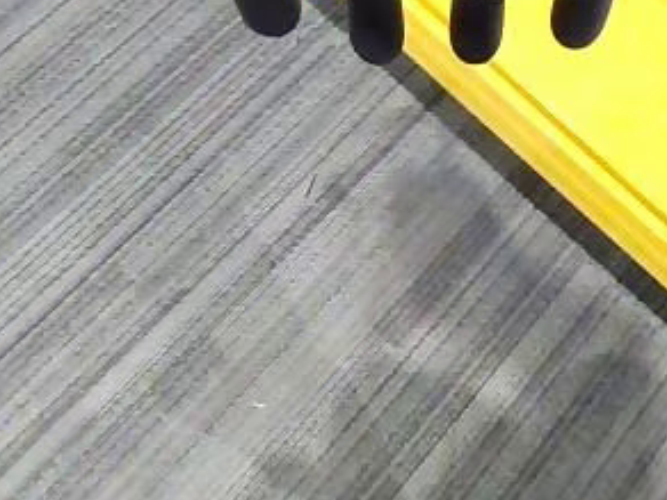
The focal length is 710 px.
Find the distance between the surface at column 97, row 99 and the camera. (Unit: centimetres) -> 65.6 cm
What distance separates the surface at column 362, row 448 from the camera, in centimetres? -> 60.1 cm
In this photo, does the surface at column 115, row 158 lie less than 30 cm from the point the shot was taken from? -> no
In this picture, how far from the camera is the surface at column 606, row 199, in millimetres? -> 413 mm
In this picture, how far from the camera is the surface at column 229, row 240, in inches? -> 24.9 in
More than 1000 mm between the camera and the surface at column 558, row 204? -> no
